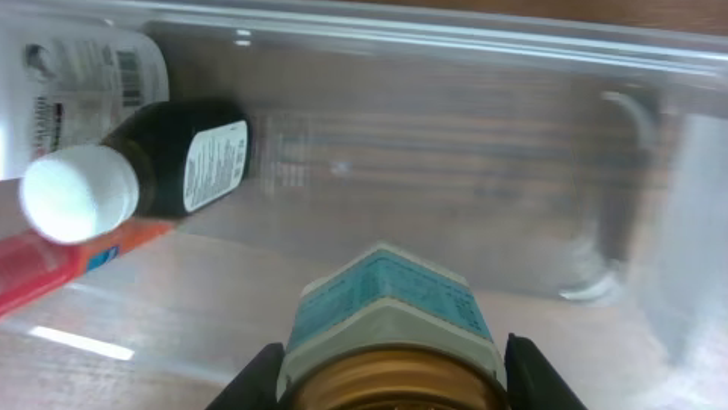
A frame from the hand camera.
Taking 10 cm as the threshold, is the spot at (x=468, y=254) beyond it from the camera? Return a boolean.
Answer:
True
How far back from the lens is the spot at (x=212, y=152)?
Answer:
Roughly 21.5 cm.
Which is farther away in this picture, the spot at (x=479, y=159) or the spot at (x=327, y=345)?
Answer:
The spot at (x=479, y=159).
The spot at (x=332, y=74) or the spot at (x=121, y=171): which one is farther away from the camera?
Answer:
The spot at (x=332, y=74).
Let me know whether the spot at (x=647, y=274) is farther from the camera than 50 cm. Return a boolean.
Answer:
False
